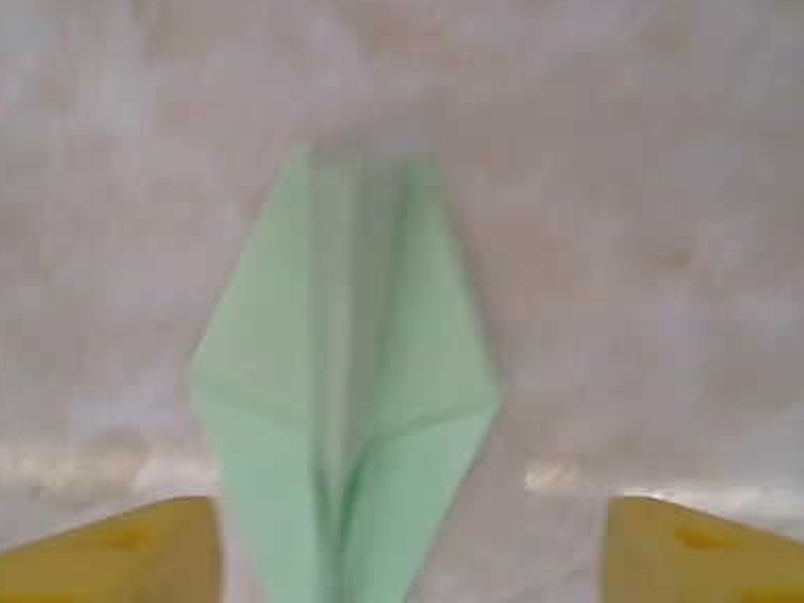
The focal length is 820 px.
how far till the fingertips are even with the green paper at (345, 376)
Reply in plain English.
The gripper's remaining advance to be level with the green paper is 16.8 cm.
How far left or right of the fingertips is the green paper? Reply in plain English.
Relative to the jaws, the side-to-side position of the green paper is 2.2 cm to the left.
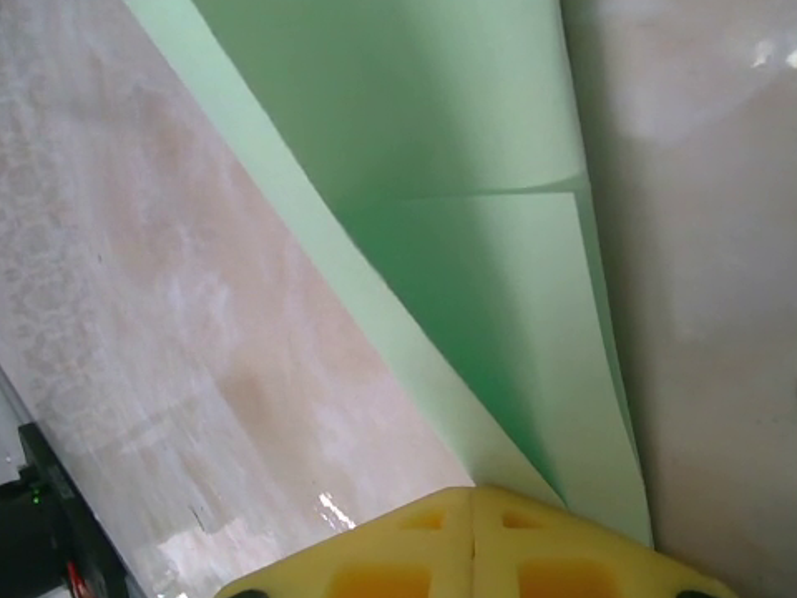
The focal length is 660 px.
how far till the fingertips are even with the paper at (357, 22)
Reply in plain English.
The gripper's remaining advance to be level with the paper at (357, 22) is 1.9 cm.
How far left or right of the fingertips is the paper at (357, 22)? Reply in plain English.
Relative to the jaws, the side-to-side position of the paper at (357, 22) is 1.5 cm to the left.
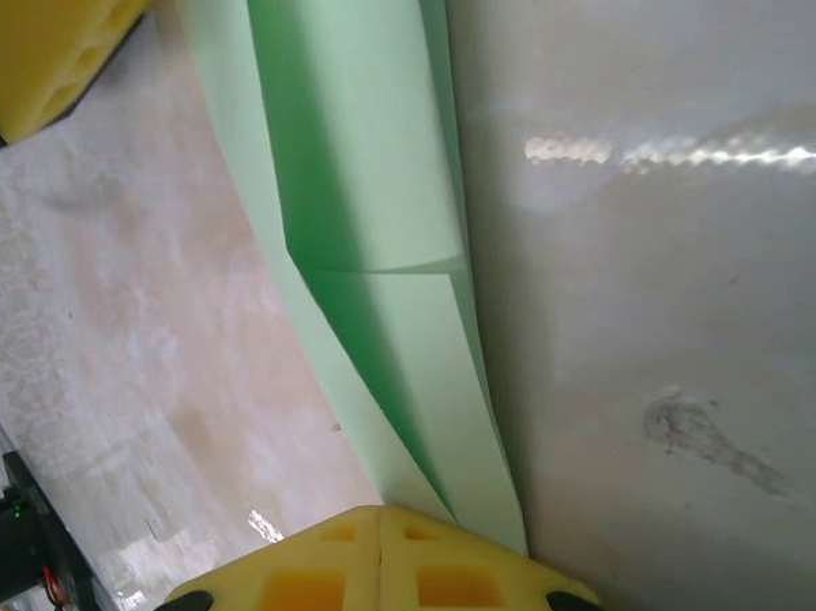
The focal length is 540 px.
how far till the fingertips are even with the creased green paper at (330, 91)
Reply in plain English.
The gripper's remaining advance to be level with the creased green paper is 1.6 cm.
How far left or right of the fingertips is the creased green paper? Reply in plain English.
Relative to the jaws, the side-to-side position of the creased green paper is 0.8 cm to the left.
